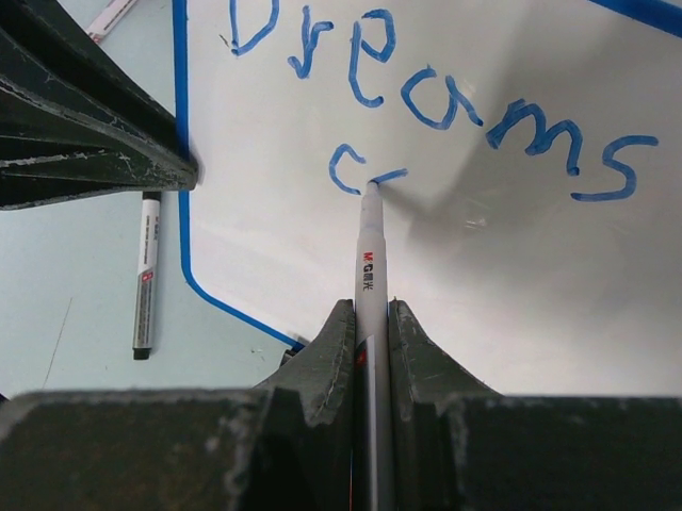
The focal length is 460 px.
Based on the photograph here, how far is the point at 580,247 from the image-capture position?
0.158 m

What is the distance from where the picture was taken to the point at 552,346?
19.0cm

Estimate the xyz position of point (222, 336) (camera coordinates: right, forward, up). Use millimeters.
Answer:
(-73, 291, -51)

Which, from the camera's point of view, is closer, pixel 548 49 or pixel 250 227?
pixel 548 49

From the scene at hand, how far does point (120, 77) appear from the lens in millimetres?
192

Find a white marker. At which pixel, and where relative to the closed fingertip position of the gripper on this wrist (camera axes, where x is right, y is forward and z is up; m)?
[370,250], offset (-0.001, 0.005, 0.020)

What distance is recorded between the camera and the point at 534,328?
188mm

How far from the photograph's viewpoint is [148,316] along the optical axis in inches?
11.60

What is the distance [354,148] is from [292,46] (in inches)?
1.63

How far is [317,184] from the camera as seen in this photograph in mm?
194

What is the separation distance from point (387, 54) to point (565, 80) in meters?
0.056

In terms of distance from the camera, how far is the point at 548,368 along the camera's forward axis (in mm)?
198

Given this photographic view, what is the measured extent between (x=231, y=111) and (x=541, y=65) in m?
0.119

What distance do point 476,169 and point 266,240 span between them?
0.362 ft

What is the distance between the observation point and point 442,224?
178 mm

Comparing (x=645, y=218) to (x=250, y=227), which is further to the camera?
(x=250, y=227)

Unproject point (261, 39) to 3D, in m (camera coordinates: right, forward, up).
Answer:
(-0.028, 0.166, 0.077)

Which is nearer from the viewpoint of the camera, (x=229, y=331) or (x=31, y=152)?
(x=31, y=152)
